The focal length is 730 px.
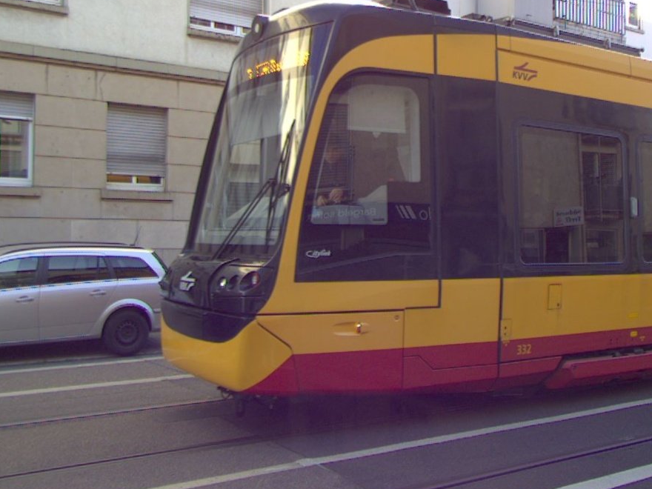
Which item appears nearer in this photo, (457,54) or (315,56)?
(457,54)

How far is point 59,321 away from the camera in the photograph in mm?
10012

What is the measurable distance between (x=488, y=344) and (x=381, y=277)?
45.9 inches

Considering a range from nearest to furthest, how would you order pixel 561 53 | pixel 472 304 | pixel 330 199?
pixel 330 199 < pixel 472 304 < pixel 561 53

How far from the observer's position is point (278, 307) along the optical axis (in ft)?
18.4

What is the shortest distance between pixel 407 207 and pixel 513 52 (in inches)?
63.8

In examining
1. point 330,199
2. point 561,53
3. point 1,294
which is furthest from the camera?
point 1,294

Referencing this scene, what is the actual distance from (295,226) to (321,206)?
0.41 meters

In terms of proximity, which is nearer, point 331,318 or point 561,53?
point 331,318

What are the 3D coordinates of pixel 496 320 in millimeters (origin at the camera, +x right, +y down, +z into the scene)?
(1460, 617, 6156)

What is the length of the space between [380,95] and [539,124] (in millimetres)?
1535

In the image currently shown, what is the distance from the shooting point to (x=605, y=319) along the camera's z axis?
22.5 ft

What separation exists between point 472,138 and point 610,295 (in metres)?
2.16

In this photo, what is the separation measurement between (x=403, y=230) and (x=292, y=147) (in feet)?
7.57

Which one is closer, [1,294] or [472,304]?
[472,304]

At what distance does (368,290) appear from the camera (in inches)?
222

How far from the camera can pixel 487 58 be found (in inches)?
239

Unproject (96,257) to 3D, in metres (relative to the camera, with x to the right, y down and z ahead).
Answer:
(-3.22, 0.17, 10.44)

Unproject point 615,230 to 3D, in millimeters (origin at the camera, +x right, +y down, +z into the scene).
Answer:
(3299, -147, 8146)

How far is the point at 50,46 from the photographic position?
44.1 feet

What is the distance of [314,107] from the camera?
20.9 ft

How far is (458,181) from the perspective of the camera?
5.95 metres

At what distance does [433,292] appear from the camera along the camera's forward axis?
5.85m
